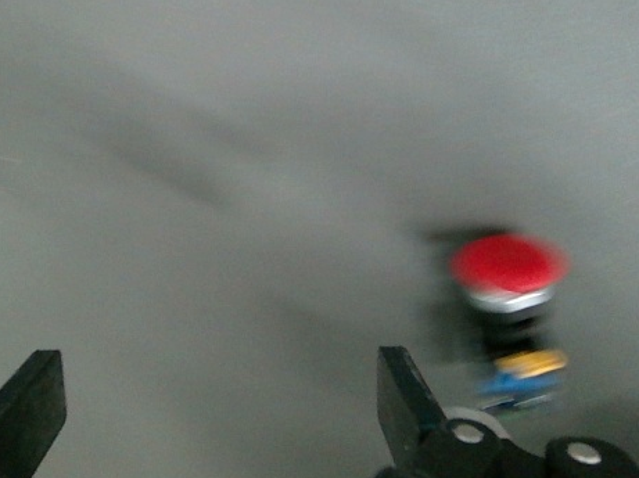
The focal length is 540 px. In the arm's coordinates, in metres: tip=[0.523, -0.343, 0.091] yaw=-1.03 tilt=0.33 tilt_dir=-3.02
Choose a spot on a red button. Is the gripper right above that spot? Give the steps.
Red button: at (509, 294)
Spot straight below the gripper: (263, 230)
Offset right in the image ≈ 0.104 m
Offset up in the image ≈ -0.007 m
Image right, in the arm's axes = (cos(yaw), sin(yaw)) = (cos(-1.03), sin(-1.03)) = (0.515, -0.857)
Image up, in the arm's axes = (-sin(yaw), cos(yaw)) = (0.857, 0.515)
Move = offset right · image right + offset up · image up = 0.104 · (0.515, -0.857) + (-0.007) · (0.857, 0.515) = (0.048, -0.093) m
New position = tip + move = (0.523, -0.343) + (0.048, -0.093) = (0.571, -0.436) m
Length of the move = √(0.048² + (-0.093)²) = 0.105 m
Lined up (within 0.02 m)? 0.105 ≥ 0.02, so no
